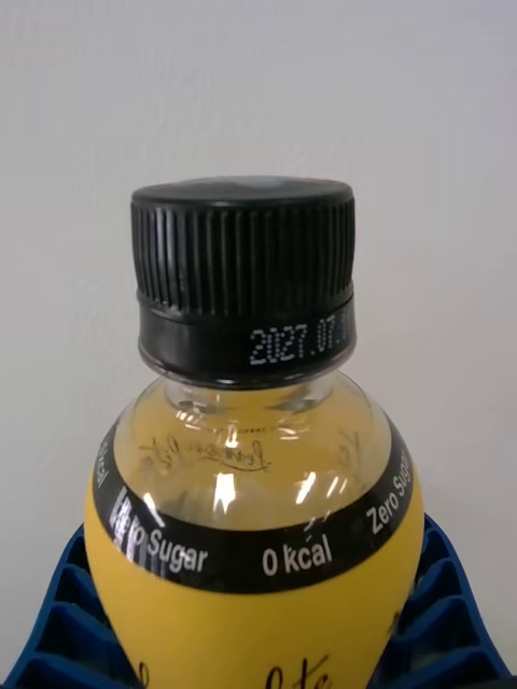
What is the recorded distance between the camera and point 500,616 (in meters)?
0.193
